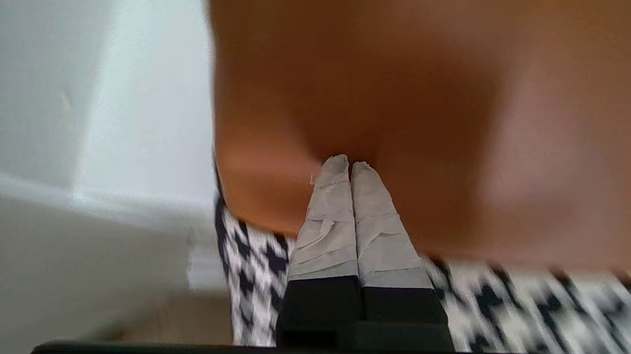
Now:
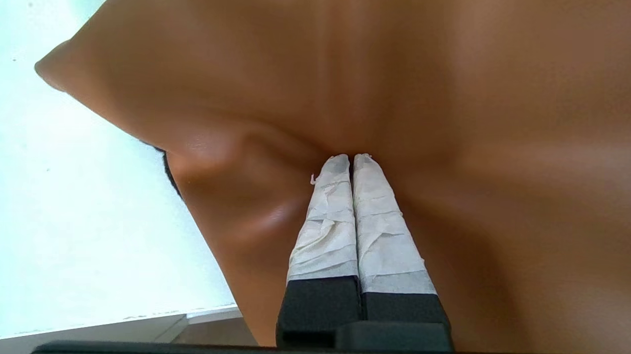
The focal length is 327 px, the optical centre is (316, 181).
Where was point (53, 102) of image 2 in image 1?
[188, 72]
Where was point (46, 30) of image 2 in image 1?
[193, 26]
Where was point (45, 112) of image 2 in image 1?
[181, 78]
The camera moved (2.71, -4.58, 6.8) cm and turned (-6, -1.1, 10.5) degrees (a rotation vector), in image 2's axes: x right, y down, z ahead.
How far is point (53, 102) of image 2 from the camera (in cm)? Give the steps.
In image 1: (188, 72)
Lens distortion: small
Corrected for the turn = (188, 72) rotated by (6, 1.1, -10.5) degrees = (169, 60)
Disparity in x = 169 − 53 = 116 px
Pixels from centre = 169 − 316 = -147 px
Depth = (focal length × move right − pixels from centre × move ahead) / disparity = (327 × 2.71 − (-147) × 6.8) / 116 = (886.17 − (-999.6)) / 116 = 1885.77 / 116 = 16.3 cm
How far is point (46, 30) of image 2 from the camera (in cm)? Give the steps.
In image 1: (193, 26)
Lens distortion: small
Corrected for the turn = (193, 26) rotated by (6, 1.1, -10.5) degrees = (163, 10)
Disparity in x = 163 − 46 = 117 px
Pixels from centre = 163 − 316 = -153 px
Depth = (focal length × move right − pixels from centre × move ahead) / disparity = (327 × 2.71 − (-153) × 6.8) / 117 = (886.17 − (-1040.4)) / 117 = 1926.57 / 117 = 16.5 cm
